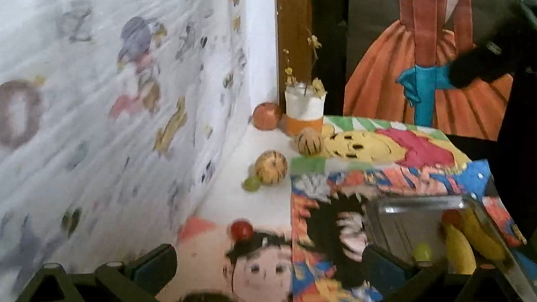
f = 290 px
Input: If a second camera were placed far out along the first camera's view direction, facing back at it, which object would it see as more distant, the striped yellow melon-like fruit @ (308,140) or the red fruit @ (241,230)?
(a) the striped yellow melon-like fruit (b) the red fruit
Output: b
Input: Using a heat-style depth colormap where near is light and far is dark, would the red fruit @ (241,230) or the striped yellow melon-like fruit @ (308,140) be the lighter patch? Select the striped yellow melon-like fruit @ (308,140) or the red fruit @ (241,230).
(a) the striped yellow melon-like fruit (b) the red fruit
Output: b
